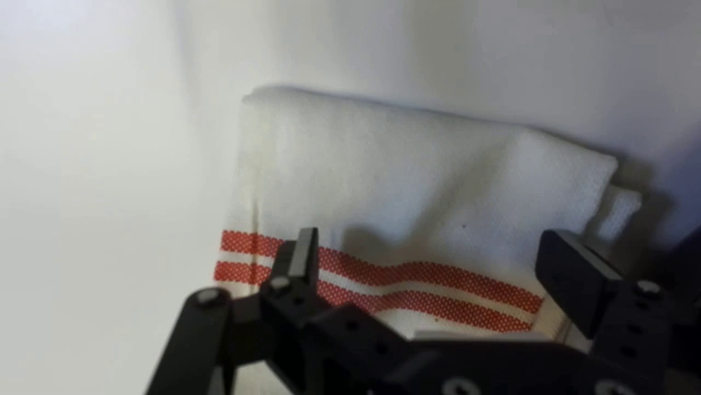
<question>How far apart are the surface at (463, 101) and the surface at (427, 152) in real space, point to point?</question>
<answer>roughly 3 cm</answer>
<question>Please tell me the depth of the surface at (644, 312) as seen from the camera.</question>
<answer>It's 10 cm away.</answer>
<question>Estimate how far from the lens the surface at (463, 101) is.</question>
<answer>The surface at (463, 101) sits about 17 cm away.</answer>
<question>Let me know the depth of the surface at (467, 314).</question>
<answer>The camera is 18 cm from the surface at (467, 314).</answer>
